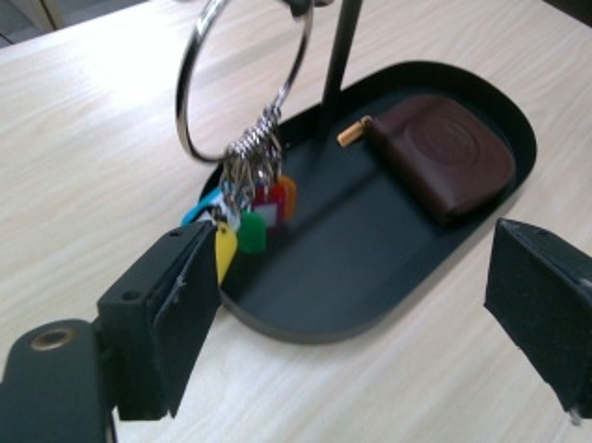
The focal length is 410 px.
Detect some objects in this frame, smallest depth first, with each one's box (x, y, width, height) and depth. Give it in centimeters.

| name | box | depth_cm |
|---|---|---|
| colorful plastic key tag | [216, 222, 22, 63] | 22.5 |
| colorful plastic key tag | [236, 212, 30, 41] | 24.6 |
| colorful plastic key tag | [251, 184, 36, 45] | 24.7 |
| colorful plastic key tag | [277, 175, 21, 45] | 25.0 |
| black oval tray | [222, 61, 314, 281] | 29.1 |
| brown leather wallet | [363, 95, 153, 128] | 30.4 |

